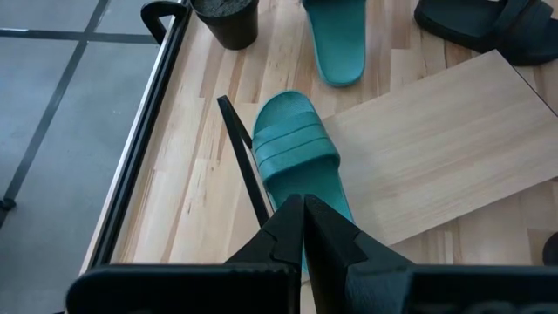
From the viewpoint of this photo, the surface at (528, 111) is 15.1in away.
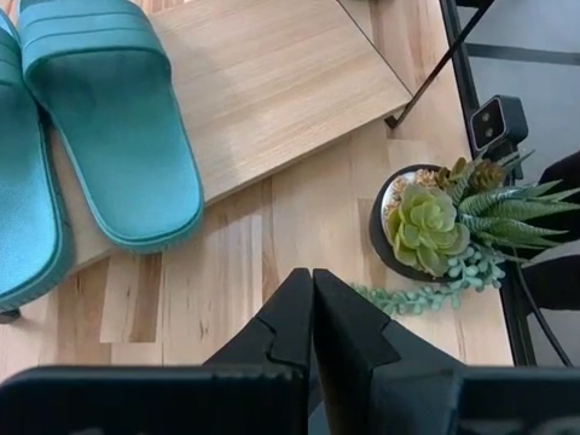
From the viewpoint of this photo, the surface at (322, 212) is 14.8in away.
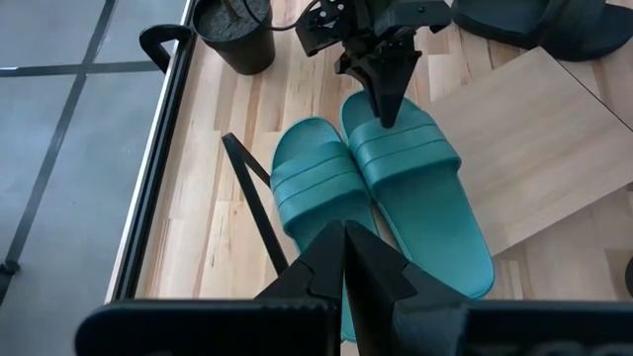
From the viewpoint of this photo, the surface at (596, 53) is 17.3in away.
